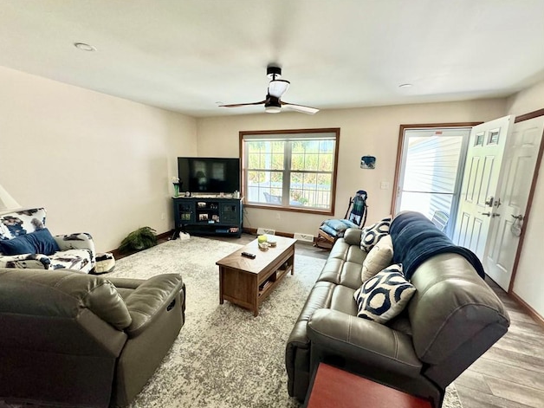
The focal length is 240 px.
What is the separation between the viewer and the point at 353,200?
13.3ft

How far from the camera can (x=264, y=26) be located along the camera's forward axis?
164 cm

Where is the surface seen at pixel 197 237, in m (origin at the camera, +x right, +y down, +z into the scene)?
(-1.41, 0.64, 4.55)

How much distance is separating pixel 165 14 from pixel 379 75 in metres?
2.06

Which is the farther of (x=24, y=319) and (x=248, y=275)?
(x=248, y=275)

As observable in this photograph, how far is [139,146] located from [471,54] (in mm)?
4356

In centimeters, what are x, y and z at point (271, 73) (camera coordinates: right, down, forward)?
(-1, -126, 232)

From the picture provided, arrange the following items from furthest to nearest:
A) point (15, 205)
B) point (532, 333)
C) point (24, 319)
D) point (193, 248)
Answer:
point (193, 248) > point (15, 205) > point (532, 333) > point (24, 319)

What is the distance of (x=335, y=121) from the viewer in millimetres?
4169

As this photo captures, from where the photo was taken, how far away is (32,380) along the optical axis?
1.24m

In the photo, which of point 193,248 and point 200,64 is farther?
point 193,248

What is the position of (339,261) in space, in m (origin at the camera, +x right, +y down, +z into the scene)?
(0.69, 0.59, 2.48)

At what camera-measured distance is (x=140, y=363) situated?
140 centimetres

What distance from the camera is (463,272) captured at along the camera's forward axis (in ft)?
4.00

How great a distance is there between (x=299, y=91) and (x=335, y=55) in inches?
44.0

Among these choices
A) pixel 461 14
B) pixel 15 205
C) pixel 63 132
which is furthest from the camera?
pixel 63 132

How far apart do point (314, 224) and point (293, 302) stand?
2.21m

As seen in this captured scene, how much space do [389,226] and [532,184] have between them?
4.85ft

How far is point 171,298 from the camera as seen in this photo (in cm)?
167

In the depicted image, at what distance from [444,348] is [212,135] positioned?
16.4 feet

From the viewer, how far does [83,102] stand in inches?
125

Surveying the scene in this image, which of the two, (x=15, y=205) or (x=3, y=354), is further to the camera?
(x=15, y=205)

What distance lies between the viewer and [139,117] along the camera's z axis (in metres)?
3.94
